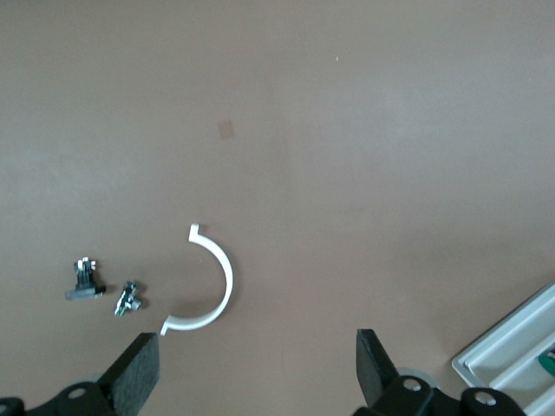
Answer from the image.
In the actual world, point [458, 305] is how far from point [527, 290]? [cm]
12.4 centimeters
40 centimeters: is point [527, 290] farther than that from the camera? (Y/N)
Y
depth of point [10, 175]
[cm]
55.4 centimeters
how far is point [421, 241] from point [66, 61] in real life
[cm]
65.7 centimeters
Camera distance of point [458, 305]? [cm]
58.4 centimeters
Compute the depth of point [66, 61] in camera coordinates. [cm]
53.9 centimeters
